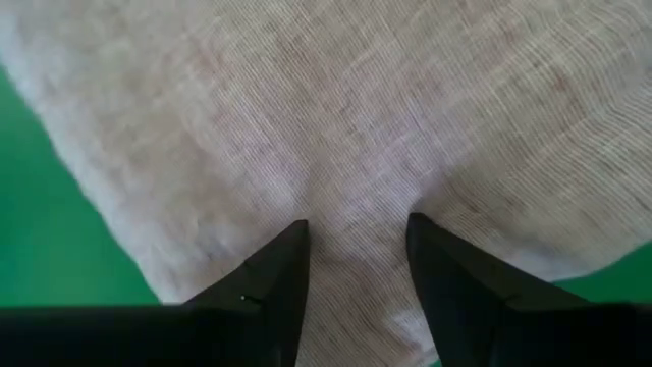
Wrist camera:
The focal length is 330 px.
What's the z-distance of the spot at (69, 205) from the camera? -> 4.6 inches
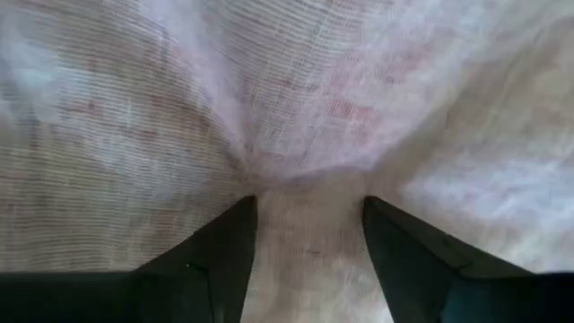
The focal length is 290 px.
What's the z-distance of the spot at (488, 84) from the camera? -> 4.1 inches
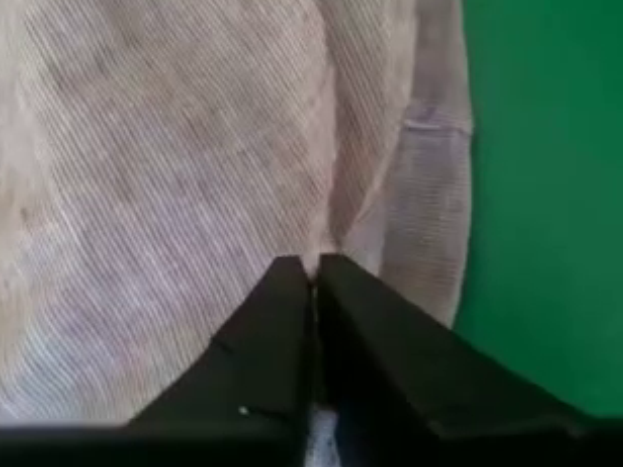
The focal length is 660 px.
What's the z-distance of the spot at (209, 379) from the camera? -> 2.6 inches
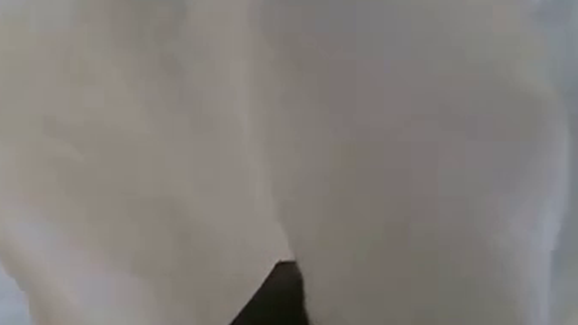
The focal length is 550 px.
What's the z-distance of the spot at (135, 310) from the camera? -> 8.1 inches
